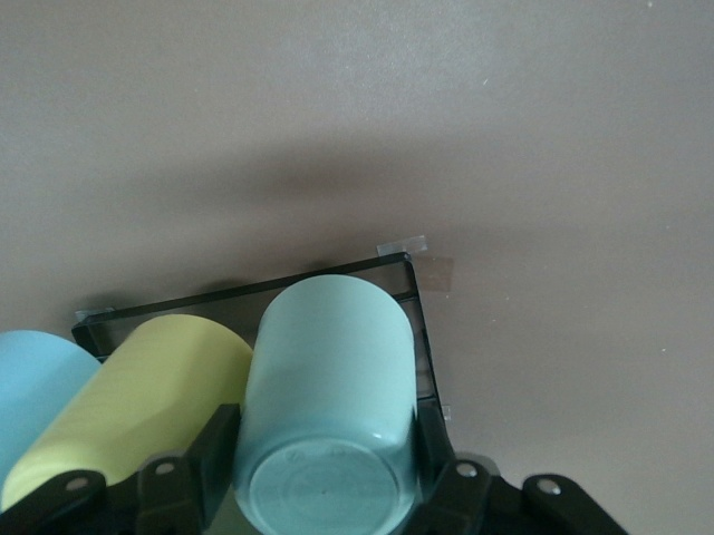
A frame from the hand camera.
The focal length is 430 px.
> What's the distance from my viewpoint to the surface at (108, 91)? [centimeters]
From the viewpoint of this photo, the surface at (108, 91) is 23.9 cm away.
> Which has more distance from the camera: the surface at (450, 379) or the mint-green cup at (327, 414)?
Between the mint-green cup at (327, 414) and the surface at (450, 379), the one lying at greater depth is the surface at (450, 379).
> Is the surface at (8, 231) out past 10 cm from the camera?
yes
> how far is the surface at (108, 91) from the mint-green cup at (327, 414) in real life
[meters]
The distance of the mint-green cup at (327, 414) from the surface at (108, 91) is about 0.226 m.
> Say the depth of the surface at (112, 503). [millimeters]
In camera coordinates, the surface at (112, 503) has a depth of 106 mm.
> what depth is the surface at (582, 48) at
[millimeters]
The surface at (582, 48) sits 229 mm from the camera.
